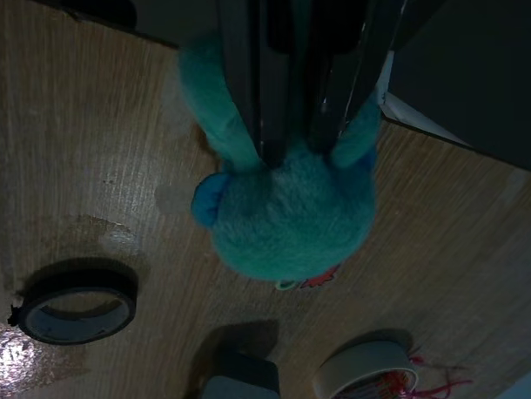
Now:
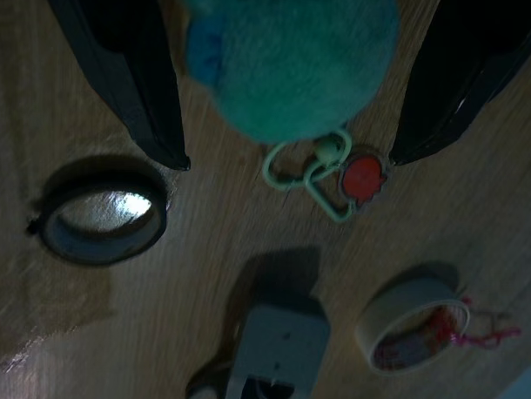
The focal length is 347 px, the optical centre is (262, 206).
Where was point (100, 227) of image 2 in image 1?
[76, 308]
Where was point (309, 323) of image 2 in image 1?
[261, 394]
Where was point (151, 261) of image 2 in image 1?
[123, 332]
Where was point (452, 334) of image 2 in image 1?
[402, 392]
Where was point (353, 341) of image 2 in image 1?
[312, 390]
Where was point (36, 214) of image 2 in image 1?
[19, 303]
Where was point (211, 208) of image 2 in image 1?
[178, 293]
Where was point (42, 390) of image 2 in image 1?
out of view
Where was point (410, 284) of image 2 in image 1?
[364, 347]
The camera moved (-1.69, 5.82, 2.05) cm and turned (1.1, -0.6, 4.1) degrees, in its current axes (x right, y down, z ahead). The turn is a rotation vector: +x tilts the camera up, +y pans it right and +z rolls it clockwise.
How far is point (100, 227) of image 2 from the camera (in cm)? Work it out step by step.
Match in image 1: (76, 308)
Lens distortion: small
With the camera's turn undone = (76, 308) rotated by (-1.1, 0.6, -4.1) degrees = (88, 328)
Parallax in y = 328 − 227 = 101 px
Pixels from centre = 328 − 206 = 122 px
Depth = (focal length × move down − pixels from centre × move ahead) / parallax = (347 × 5.82 − 122 × 2.05) / 101 = (2019.54 − 250.1) / 101 = 1769.44 / 101 = 17.5 cm
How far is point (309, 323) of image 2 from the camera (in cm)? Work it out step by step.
Match in image 1: (261, 394)
Lens distortion: small
With the camera's turn undone = (261, 394) rotated by (-1.1, 0.6, -4.1) degrees = (278, 402)
Parallax in y = 402 − 323 = 79 px
Pixels from centre = 402 − 206 = 196 px
Depth = (focal length × move down − pixels from centre × move ahead) / parallax = (347 × 5.82 − 196 × 2.05) / 79 = (2019.54 − 401.8) / 79 = 1617.74 / 79 = 20.5 cm
